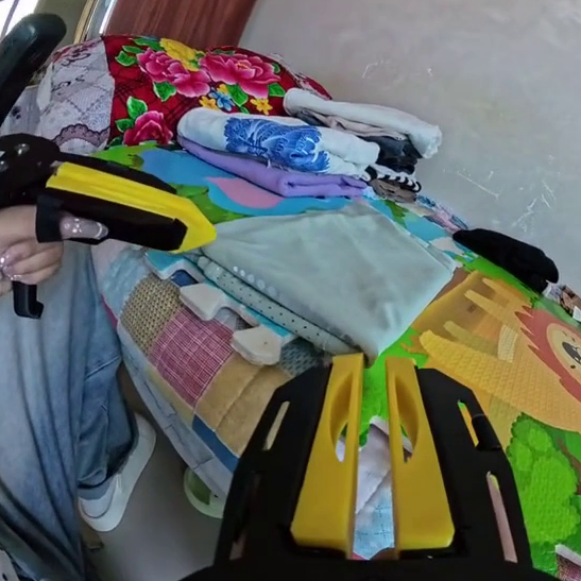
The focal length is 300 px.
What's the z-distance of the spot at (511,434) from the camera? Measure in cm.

Somewhere near 21 cm.

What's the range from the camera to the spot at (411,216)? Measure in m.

Roughly 0.91 m from the viewpoint.

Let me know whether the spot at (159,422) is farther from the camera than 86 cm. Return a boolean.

false

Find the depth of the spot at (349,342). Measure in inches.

10 in, roughly.

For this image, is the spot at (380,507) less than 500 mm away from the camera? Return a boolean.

true

